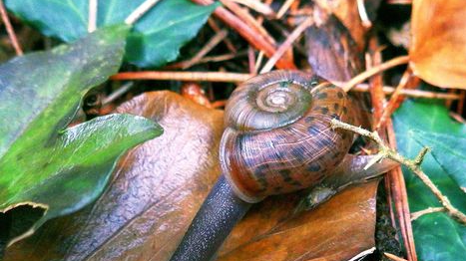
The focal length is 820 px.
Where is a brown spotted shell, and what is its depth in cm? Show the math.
Location: (282, 133)
Edge pixels: (231, 183), (334, 85)
Span in pixels = √((334 − 231)² + (183 − 85)²) = 142 px
True span ≈ 2.9 cm
Distance = focal length × true span ÷ span in pixels = 820 × 2.9 ÷ 142 = 16.7 cm
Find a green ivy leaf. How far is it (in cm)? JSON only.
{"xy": [439, 226], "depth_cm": 16.8}
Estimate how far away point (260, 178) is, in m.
0.165
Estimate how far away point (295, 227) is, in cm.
16.2
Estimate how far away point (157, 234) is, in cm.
16.0
